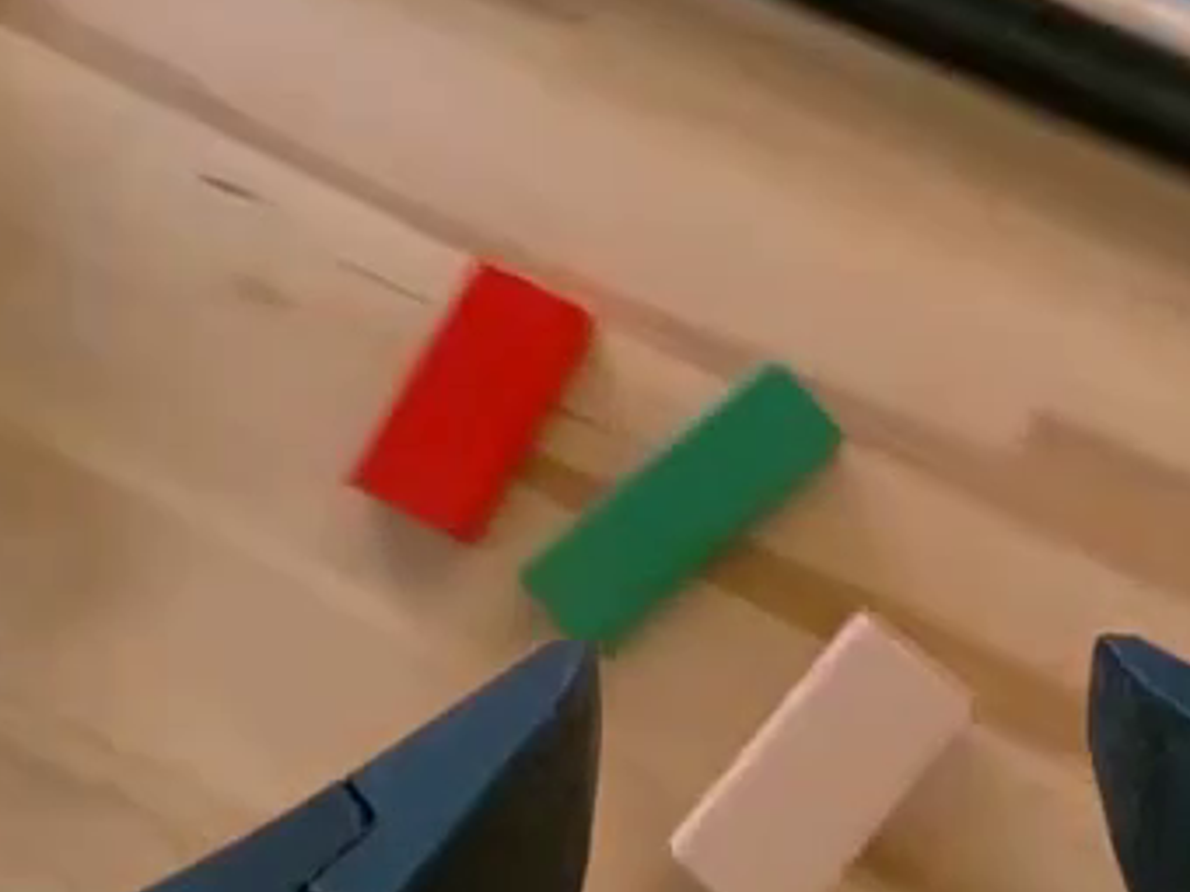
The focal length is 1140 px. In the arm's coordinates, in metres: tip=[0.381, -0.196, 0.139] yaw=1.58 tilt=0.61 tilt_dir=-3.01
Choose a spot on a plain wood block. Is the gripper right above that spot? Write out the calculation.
Plain wood block: pixel (778, 830)
Spot straight below the gripper: (855, 731)
Error right in the picture ~ -0.015 m
Error up in the picture ~ -0.020 m
Picture right, in the arm's axes = (cos(yaw), sin(yaw)) = (cos(1.58), sin(1.58)) = (-0.009, 1.000)
Picture up, in the arm's axes = (-sin(yaw), cos(yaw)) = (-1.000, -0.009)
Move = error right * picture right + error up * picture up = -0.015 * (-0.009, 1.000) + (-0.020) * (-1.000, -0.009) = (0.020, -0.015) m
Target = tip + move = (0.381, -0.196) + (0.020, -0.015) = (0.401, -0.211) m
Distance to move = sqrt(0.020**2 + (-0.015)**2) = 0.025 m
Lined up (within 0.02 m)? 0.025 >= 0.02, so no
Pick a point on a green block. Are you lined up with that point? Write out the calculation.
Green block: pixel (638, 543)
Spot straight below the gripper: (855, 731)
Error right in the picture ~ -0.047 m
Error up in the picture ~ 0.040 m
Picture right, in the arm's axes = (cos(yaw), sin(yaw)) = (cos(1.58), sin(1.58)) = (-0.009, 1.000)
Picture up, in the arm's axes = (-sin(yaw), cos(yaw)) = (-1.000, -0.009)
Move = error right * picture right + error up * picture up = -0.047 * (-0.009, 1.000) + 0.040 * (-1.000, -0.009) = (-0.040, -0.047) m
Target = tip + move = (0.381, -0.196) + (-0.040, -0.047) = (0.341, -0.243) m
Distance to move = sqrt((-0.040)**2 + (-0.047)**2) = 0.062 m
Lined up (within 0.02 m)? 0.062 >= 0.02, so no
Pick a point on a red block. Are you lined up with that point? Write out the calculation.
Red block: pixel (505, 348)
Spot straight below the gripper: (855, 731)
Error right in the picture ~ -0.078 m
Error up in the picture ~ 0.086 m
Picture right, in the arm's axes = (cos(yaw), sin(yaw)) = (cos(1.58), sin(1.58)) = (-0.009, 1.000)
Picture up, in the arm's axes = (-sin(yaw), cos(yaw)) = (-1.000, -0.009)
Move = error right * picture right + error up * picture up = -0.078 * (-0.009, 1.000) + 0.086 * (-1.000, -0.009) = (-0.085, -0.079) m
Target = tip + move = (0.381, -0.196) + (-0.085, -0.079) = (0.296, -0.275) m
Distance to move = sqrt((-0.085)**2 + (-0.079)**2) = 0.116 m
Lined up (within 0.02 m)? 0.116 >= 0.02, so no
